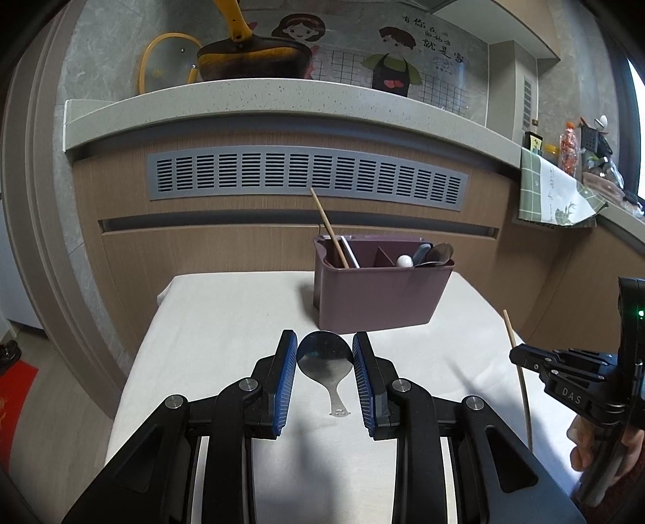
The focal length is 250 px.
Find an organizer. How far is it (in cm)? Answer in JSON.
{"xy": [379, 294], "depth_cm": 30.1}
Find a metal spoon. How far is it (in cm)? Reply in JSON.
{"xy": [323, 363], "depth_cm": 12.3}
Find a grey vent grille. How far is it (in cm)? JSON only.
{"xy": [306, 177], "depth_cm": 37.5}
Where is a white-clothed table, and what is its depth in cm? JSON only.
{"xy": [226, 306], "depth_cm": 35.0}
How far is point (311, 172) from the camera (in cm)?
37.2
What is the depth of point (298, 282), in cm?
42.4
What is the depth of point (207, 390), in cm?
22.5
